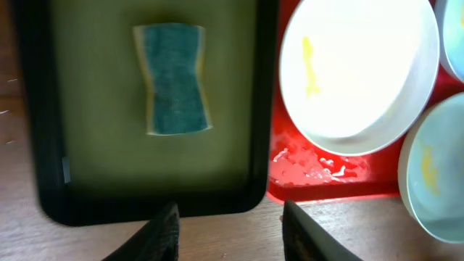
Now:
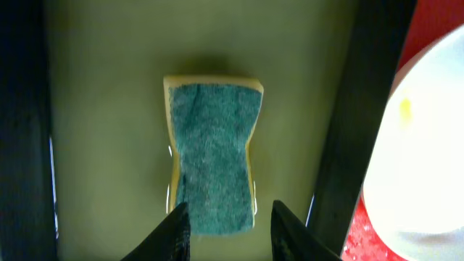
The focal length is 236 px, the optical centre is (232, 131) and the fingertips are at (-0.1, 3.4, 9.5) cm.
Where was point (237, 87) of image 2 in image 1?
[184, 25]
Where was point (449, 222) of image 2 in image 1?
[353, 128]
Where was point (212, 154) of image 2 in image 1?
[172, 73]
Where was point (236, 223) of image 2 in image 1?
[196, 124]
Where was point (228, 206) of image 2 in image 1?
[188, 110]
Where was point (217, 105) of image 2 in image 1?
[172, 36]
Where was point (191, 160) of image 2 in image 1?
[158, 78]
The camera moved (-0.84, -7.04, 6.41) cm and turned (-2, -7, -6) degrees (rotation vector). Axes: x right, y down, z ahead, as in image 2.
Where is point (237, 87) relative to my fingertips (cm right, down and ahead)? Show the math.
In image 1: (184, 25)
Lens distortion: small
Corrected for the turn = (184, 25) rotated by (2, 7, 6) degrees = (225, 14)
Parallax in y = 14 − 87 = -73 px
Pixels from centre = 14 − 131 = -117 px
Depth = (focal length × move down − pixels from centre × move ahead) ÷ parallax = (236 × (-7.04) − (-117) × 6.41) ÷ (-73) = (-1661.44 − (-749.97)) ÷ (-73) = -911.47 ÷ (-73) = 12.5 cm
Right of the camera = (x − centre x) × depth ÷ focal length = (237 − 232) × 12.5 ÷ 236 = 0.3 cm
Down from the camera = (y − centre y) × depth ÷ focal length = (87 − 131) × 12.5 ÷ 236 = -2.3 cm
Offset = (right, down, depth) − fingertips = (0.3, -2.3, 12.5) − (-0.1, 3.4, 9.5) = (0.4, -5.7, 3.0) cm
Would the fingertips close on that exact spot? no
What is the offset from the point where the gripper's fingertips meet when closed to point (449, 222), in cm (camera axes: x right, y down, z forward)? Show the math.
In image 1: (353, 128)
Lens distortion: small
Corrected for the turn = (353, 128) rotated by (2, 7, 6) degrees = (392, 134)
Parallax in y = 134 − 222 = -88 px
Pixels from centre = 134 − 131 = 3 px
Depth = (focal length × move down − pixels from centre × move ahead) ÷ parallax = (236 × (-7.04) − 3 × 6.41) ÷ (-88) = (-1661.44 − 19.23) ÷ (-88) = -1680.67 ÷ (-88) = 19.1 cm
Right of the camera ≈ 17.7 cm
Down from the camera ≈ 7.5 cm
Offset = (right, down, depth) − fingertips = (17.7, 7.5, 19.1) − (-0.1, 3.4, 9.5) = (17.8, 4.1, 9.6) cm
Would the fingertips close on that exact spot? no
